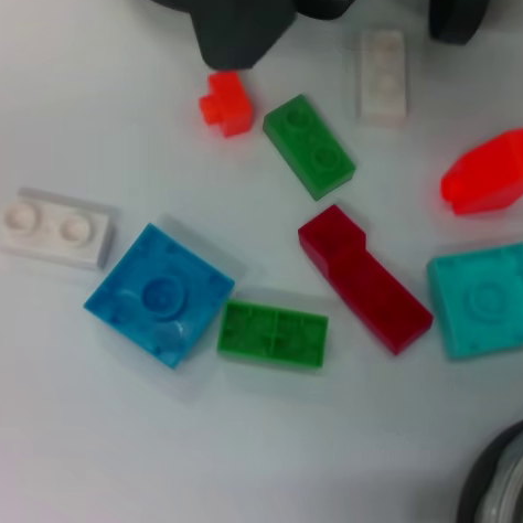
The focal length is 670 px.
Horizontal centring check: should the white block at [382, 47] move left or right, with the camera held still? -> Left.
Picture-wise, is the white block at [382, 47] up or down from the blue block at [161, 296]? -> Up.
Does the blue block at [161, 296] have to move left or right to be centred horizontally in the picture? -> Right.
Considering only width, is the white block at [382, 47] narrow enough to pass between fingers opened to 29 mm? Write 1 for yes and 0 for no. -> 1
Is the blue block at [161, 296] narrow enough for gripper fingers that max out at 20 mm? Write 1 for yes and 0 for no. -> 0
